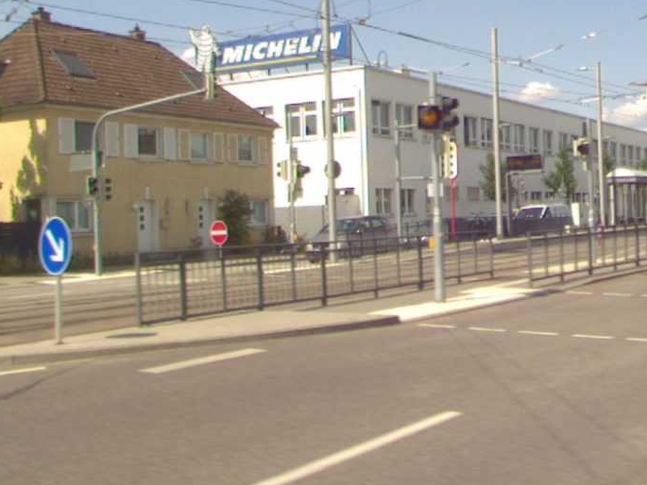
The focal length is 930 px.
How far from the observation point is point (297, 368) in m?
8.86

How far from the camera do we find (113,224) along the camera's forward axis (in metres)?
39.2

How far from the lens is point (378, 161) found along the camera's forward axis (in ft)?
184

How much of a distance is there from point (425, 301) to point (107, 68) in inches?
1176

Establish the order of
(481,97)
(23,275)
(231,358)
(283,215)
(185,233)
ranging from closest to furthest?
(231,358)
(23,275)
(185,233)
(283,215)
(481,97)

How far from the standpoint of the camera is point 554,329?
1131 centimetres

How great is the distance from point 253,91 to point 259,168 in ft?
48.1

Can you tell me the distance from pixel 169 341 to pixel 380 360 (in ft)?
8.09

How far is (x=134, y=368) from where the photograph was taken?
29.9 feet

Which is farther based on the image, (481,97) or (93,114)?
(481,97)

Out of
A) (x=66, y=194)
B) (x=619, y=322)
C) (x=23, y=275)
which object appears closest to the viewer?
(x=619, y=322)

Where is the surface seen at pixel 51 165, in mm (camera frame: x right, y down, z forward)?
(-9829, -2812, 36883)

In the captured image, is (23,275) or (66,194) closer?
(23,275)

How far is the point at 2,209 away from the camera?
1509 inches

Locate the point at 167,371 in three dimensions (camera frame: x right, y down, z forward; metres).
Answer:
(-1.33, 1.10, 8.74)

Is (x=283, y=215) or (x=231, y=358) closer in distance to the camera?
(x=231, y=358)

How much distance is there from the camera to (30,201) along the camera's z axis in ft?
124

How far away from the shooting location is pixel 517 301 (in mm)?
14696

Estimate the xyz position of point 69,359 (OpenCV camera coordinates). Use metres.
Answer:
(-2.46, 1.11, 10.00)

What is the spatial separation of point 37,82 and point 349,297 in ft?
81.0

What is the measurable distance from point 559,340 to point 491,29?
1168 inches

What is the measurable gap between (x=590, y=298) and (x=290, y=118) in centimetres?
4489

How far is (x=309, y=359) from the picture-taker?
9323 millimetres
